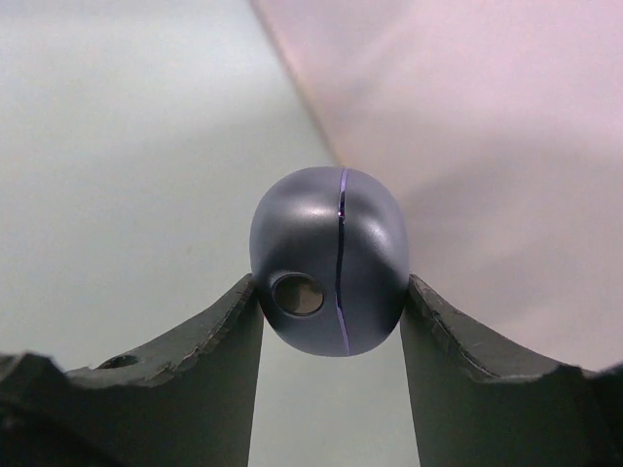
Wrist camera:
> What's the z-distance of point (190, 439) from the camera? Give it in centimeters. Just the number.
6.9
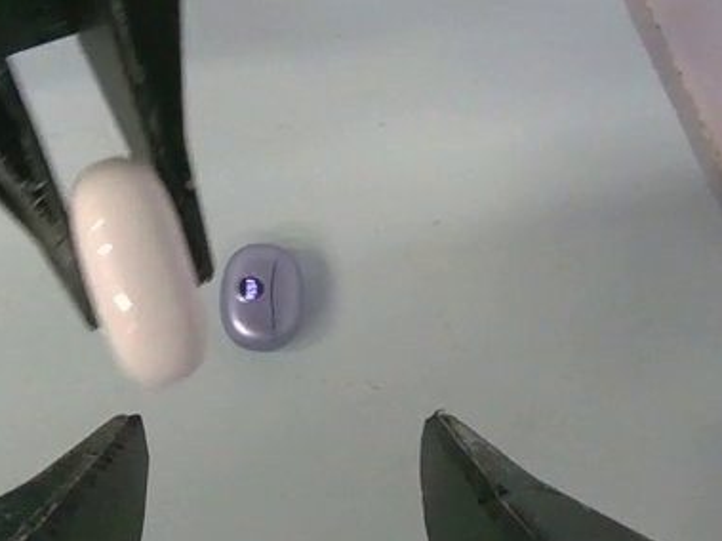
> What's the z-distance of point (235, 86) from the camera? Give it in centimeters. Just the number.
54.0
